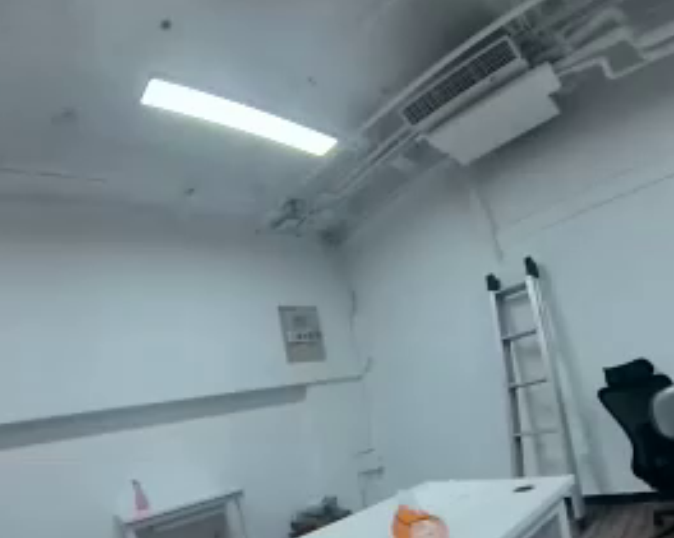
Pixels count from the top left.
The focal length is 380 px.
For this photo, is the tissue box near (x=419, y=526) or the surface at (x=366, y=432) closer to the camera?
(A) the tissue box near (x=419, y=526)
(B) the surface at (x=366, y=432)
(A)
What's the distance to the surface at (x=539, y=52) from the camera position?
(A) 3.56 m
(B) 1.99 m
(B)
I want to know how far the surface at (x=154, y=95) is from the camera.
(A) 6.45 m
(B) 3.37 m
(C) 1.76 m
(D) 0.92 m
(C)
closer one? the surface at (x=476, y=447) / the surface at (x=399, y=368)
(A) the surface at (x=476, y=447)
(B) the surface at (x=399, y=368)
(A)
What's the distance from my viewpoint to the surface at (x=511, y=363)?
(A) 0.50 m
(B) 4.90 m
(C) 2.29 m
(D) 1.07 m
(C)
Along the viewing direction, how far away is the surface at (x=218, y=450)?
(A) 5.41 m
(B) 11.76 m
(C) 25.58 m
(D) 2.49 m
(D)
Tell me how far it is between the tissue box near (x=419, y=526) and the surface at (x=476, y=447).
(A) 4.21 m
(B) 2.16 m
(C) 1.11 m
(B)
